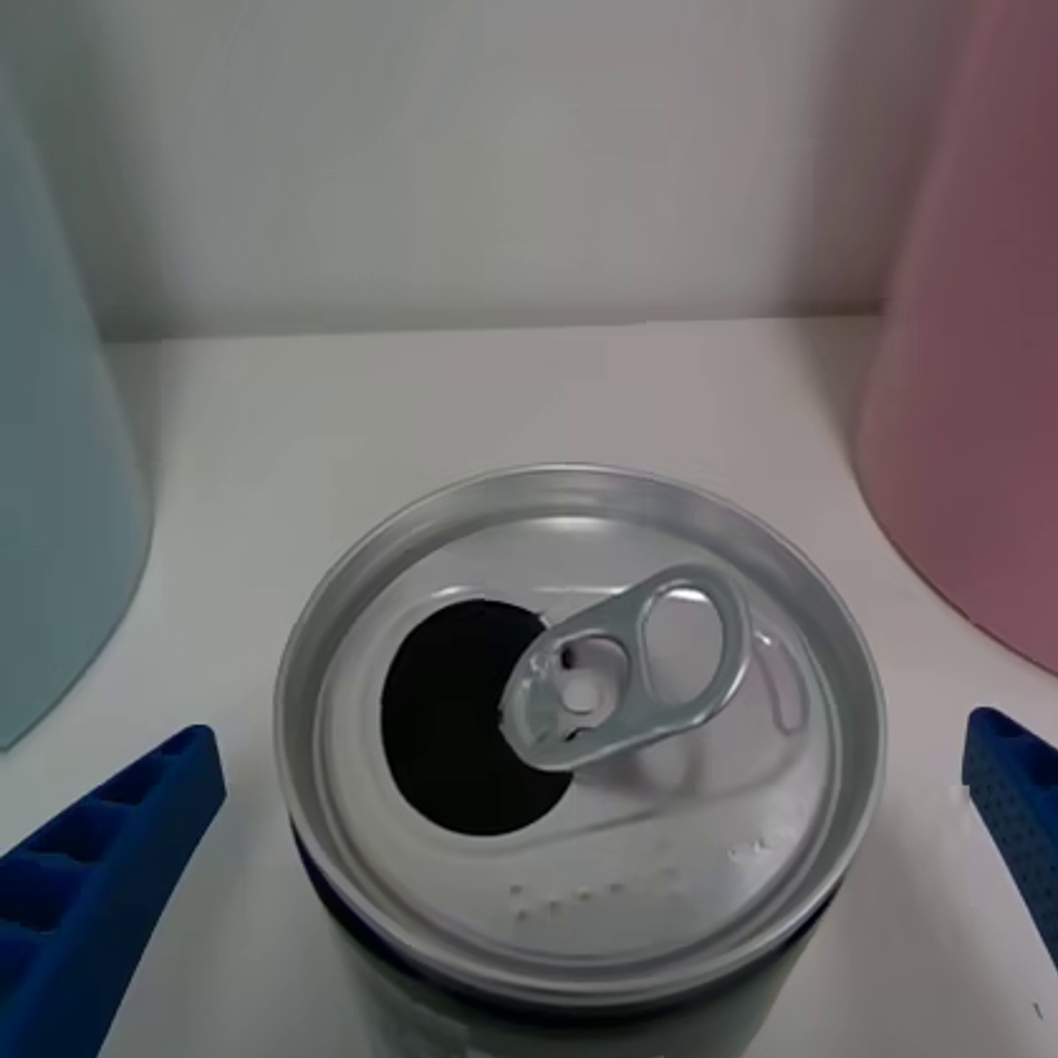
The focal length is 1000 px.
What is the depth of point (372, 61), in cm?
23.6
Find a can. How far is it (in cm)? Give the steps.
Location: (561, 811)
Edges: (336, 924), (881, 729)
Size in pixels = √((881 − 336)² + (924 − 729)²) = 579 px
Real size ≈ 4.8 cm
Distance from the camera = focal length × real size ÷ size in pixels = 1000 × 4.8 ÷ 579 = 8.3 cm
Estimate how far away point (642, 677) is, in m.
0.088
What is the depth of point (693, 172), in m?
0.265
